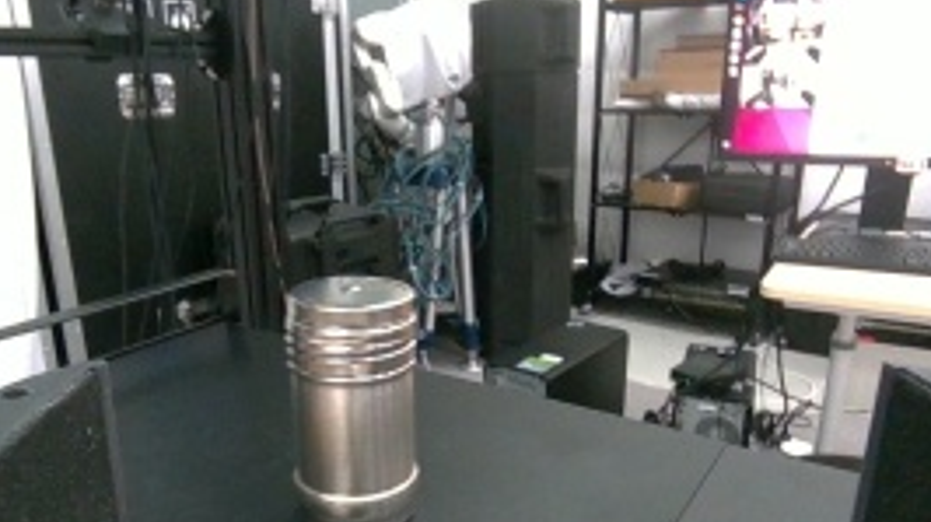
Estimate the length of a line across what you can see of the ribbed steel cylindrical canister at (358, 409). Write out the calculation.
True size: about 3.8 cm
Endpoints: (295, 409), (414, 409)
Size in pixels = 414 - 295 = 119 px
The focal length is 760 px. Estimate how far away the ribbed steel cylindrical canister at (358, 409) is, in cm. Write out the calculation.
Depth = focal length * true size / size in pixels = 760 * 3.8 / 119 = 24.3 cm
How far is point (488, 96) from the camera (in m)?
2.39
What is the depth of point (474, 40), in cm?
241.0
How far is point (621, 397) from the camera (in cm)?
191.7
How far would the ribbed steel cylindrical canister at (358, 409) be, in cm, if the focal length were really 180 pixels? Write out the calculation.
Depth = focal length * true size / size in pixels = 180 * 3.8 / 119 = 5.7 cm
